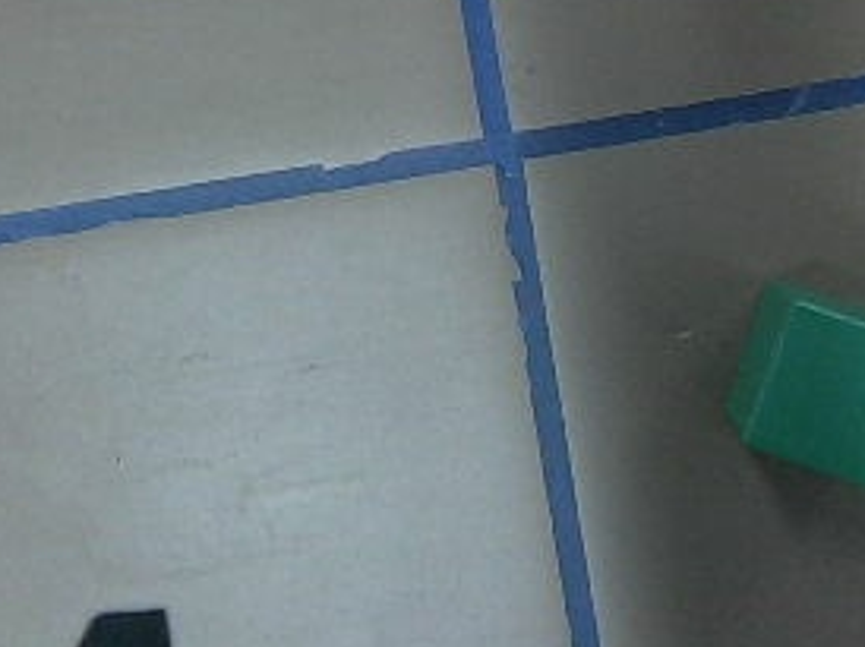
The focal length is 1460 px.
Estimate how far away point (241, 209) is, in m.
0.509
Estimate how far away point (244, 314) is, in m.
0.510
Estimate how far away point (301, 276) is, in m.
0.509
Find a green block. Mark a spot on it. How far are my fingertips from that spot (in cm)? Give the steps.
Where the fingertips would meet: pixel (608, 635), depth ≈ 16.0 cm
Green block: pixel (835, 380), depth ≈ 45.5 cm
Ahead = object depth − fingertip depth = 45.5 − 16.0 = 29.5 cm
Right of the fingertips ≈ 9.3 cm
Down from the fingertips ≈ 2.7 cm
Total distance = √(ahead² + right² + down²) = √(29.5² + 9.3² + 2.7²) = 31.0 cm
